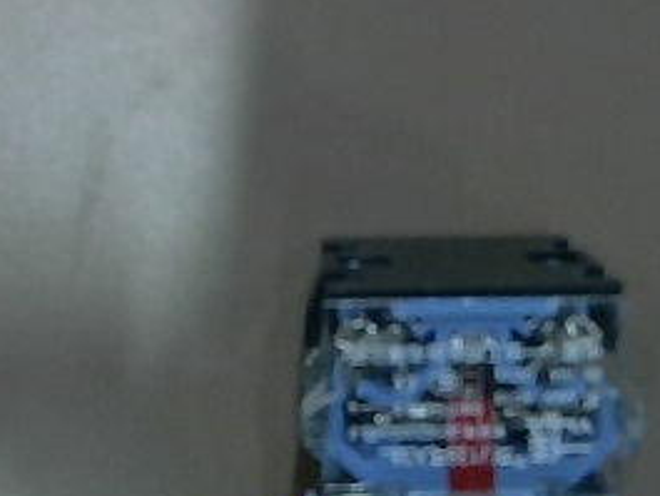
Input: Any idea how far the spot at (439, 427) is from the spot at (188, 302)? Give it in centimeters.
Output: 4.2 cm
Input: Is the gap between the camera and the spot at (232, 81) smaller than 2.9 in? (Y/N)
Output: N
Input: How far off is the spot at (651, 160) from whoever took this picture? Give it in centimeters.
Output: 15.3 cm
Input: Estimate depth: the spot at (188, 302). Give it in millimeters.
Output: 155 mm
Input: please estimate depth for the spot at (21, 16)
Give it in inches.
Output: 5.7 in
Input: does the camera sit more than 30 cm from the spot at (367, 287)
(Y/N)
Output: N
